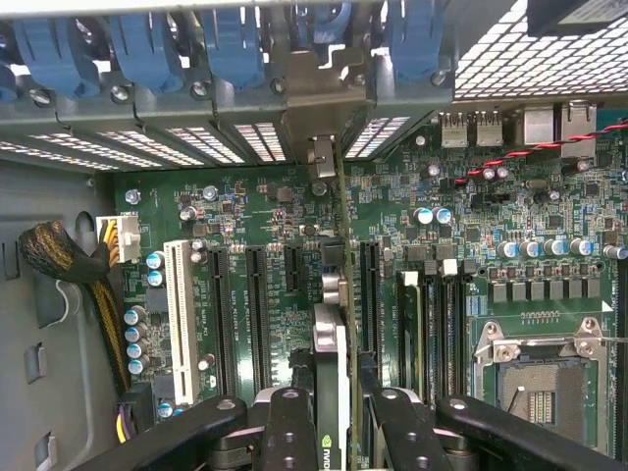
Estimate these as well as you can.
Operator: Quick one: depth of point (x=228, y=364) in cm? Roughly is fine. Return JSON.
Robot: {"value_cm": 21}
Operator: Depth reading at point (x=597, y=156) in cm? Roughly is fine. Return JSON.
Robot: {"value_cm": 21}
Operator: Looking at this photo, what's the depth of point (x=136, y=86) in cm? Roughly is fine. Return JSON.
Robot: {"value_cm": 10}
Operator: How far is point (x=324, y=77) from point (x=179, y=372) in cm? Roughly is fine. Return JSON.
Robot: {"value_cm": 17}
Operator: depth of point (x=347, y=79)
Use cm. Roughly is fine. Return JSON.
Robot: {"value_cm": 10}
